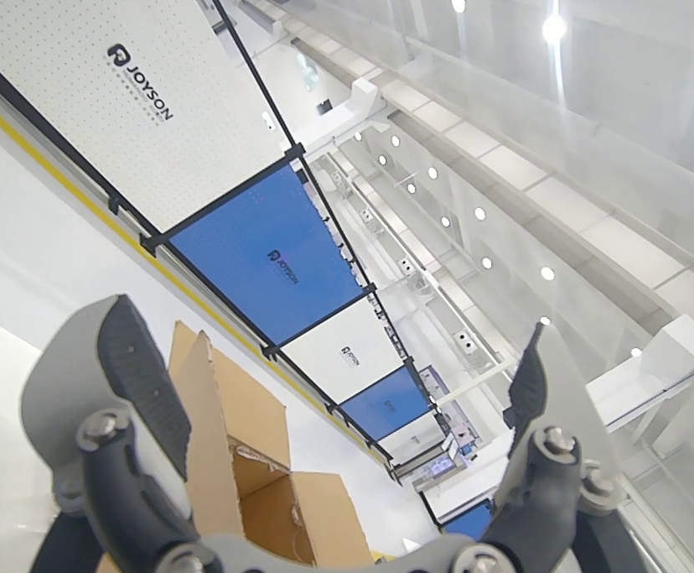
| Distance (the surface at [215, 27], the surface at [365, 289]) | 2221 millimeters |
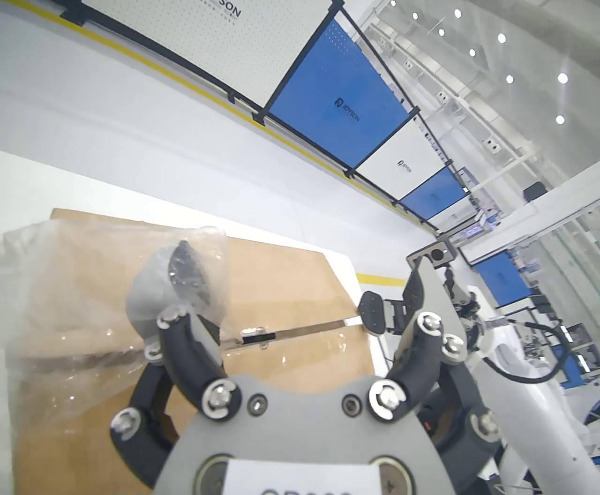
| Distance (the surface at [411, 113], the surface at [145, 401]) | 3281 millimeters |
